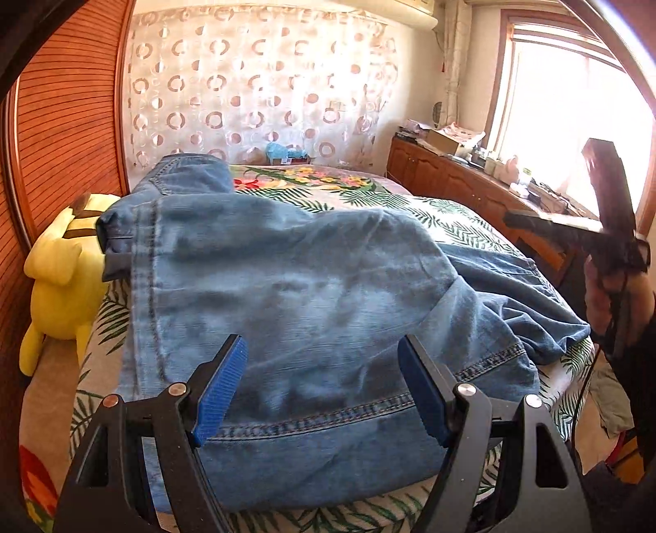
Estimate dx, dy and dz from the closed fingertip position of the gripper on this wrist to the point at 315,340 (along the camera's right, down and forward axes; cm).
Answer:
(-0.4, 0.8, 3.0)

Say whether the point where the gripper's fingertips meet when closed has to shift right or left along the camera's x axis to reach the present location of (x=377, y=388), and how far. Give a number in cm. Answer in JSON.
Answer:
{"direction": "right", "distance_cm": 3.5}

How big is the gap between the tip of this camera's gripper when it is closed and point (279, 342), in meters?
0.04

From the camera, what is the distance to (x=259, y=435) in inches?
4.44

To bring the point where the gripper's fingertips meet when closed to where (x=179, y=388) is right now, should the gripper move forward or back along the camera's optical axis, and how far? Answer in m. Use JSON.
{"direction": "back", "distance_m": 0.062}

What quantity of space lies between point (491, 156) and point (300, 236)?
1977 mm

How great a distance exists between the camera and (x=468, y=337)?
0.565 feet

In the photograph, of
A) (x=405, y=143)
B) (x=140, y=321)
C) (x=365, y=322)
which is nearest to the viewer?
(x=140, y=321)

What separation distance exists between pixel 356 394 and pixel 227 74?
2101mm

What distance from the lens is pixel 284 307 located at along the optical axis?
17.9 cm

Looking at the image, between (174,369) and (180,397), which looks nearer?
(180,397)

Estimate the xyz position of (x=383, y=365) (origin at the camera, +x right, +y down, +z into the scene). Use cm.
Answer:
(4.0, 6.0, 15.6)

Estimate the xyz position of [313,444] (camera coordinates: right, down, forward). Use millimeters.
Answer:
(-4, 91, 114)

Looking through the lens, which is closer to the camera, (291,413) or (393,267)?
(291,413)

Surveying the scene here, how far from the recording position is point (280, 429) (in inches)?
4.63

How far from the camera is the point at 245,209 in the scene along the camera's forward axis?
194mm

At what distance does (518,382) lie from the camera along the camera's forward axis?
14.3 centimetres

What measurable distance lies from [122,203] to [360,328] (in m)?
0.27

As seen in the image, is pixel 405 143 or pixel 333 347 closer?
pixel 333 347

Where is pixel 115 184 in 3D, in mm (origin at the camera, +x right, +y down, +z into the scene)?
(-919, -399, 796)

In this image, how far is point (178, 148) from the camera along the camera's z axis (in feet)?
5.25

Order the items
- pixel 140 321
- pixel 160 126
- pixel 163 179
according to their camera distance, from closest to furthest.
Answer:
pixel 140 321 → pixel 163 179 → pixel 160 126

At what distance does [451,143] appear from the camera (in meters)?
1.51

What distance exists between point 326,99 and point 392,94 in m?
0.61

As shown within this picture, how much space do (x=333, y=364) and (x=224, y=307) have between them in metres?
0.08

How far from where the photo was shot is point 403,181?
202.5cm

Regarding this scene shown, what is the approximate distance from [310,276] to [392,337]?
3.15 inches
